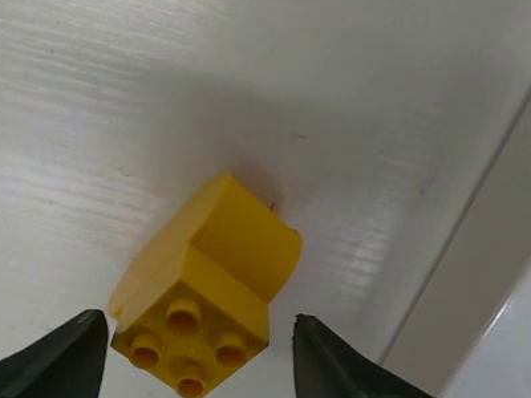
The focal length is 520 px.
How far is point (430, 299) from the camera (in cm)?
18.5
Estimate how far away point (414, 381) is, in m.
0.182
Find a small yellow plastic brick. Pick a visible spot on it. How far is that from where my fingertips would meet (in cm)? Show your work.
Where the fingertips would meet: pixel (192, 324), depth ≈ 14.9 cm
Small yellow plastic brick: pixel (189, 307), depth ≈ 13.3 cm
Ahead = object depth − fingertip depth = 13.3 − 14.9 = -1.6 cm
Right of the fingertips ≈ 0.0 cm
Down from the fingertips ≈ -0.6 cm
Straight-line distance = √(ahead² + right² + down²) = √((-1.6)² + 0.0² + (-0.6)²) = 1.7 cm
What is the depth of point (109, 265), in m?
0.197
